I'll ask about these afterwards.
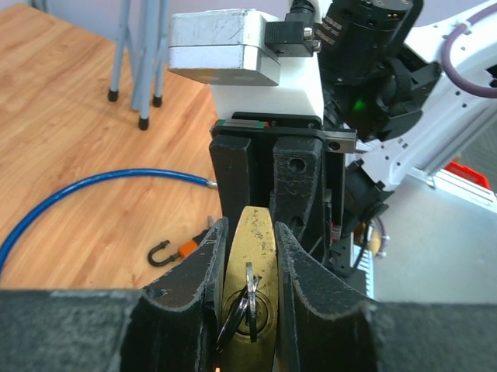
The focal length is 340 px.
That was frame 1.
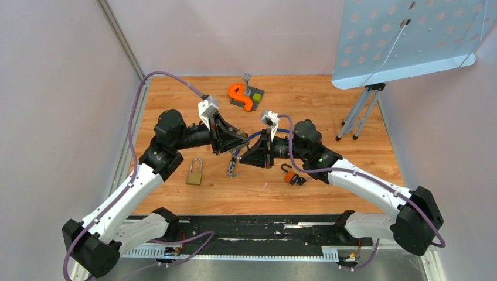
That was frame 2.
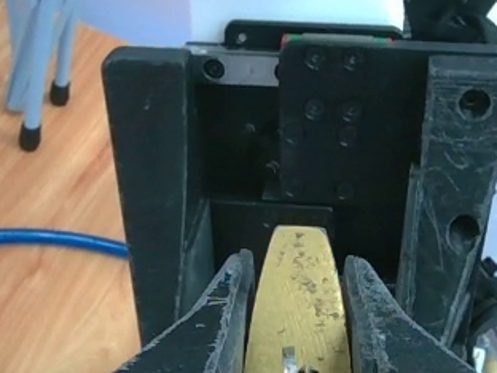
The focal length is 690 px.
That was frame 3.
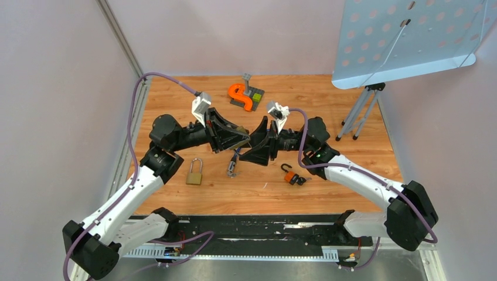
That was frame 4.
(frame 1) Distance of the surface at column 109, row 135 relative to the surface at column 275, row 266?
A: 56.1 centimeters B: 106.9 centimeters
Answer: A
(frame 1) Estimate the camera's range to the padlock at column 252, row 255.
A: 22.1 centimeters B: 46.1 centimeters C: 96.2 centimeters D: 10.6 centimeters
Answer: D
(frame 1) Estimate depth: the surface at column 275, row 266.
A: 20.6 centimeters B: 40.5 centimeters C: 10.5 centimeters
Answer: C
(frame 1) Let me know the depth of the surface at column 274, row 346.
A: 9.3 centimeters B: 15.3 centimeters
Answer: A
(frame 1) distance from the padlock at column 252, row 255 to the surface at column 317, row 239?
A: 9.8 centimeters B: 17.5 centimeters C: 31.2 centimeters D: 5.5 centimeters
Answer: A
